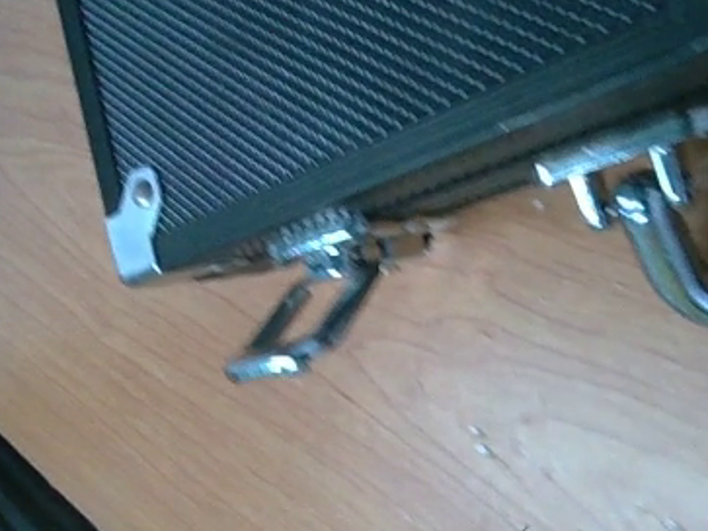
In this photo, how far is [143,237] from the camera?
160 millimetres

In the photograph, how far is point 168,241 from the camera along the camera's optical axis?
0.157 m

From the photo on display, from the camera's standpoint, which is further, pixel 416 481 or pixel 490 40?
pixel 416 481

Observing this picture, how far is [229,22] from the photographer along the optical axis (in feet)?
0.464

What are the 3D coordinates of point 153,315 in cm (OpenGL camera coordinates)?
(-7.1, -1.8, -26.9)

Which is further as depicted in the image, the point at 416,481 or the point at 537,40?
the point at 416,481

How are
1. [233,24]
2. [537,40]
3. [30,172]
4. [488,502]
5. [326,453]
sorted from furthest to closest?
[30,172]
[326,453]
[488,502]
[233,24]
[537,40]

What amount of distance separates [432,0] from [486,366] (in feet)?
0.318

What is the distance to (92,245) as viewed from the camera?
0.290 m

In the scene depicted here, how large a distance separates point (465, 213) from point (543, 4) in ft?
0.279

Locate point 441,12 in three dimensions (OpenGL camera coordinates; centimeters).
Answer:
(1.3, 3.6, -11.3)

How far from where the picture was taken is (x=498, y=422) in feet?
0.603

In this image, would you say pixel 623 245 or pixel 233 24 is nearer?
pixel 233 24

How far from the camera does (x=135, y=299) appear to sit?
0.275 m

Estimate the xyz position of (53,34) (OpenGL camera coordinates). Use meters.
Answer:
(-0.113, 0.086, -0.292)

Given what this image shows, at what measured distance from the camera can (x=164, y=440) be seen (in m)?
0.272

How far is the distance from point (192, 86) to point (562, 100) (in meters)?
0.076

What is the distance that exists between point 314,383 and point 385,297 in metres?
0.038

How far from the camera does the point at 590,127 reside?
11.9cm

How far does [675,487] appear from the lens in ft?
0.516

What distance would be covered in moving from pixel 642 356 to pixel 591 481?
0.032 m

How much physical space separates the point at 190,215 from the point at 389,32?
57 millimetres

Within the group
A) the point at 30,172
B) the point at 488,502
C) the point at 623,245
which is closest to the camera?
the point at 623,245
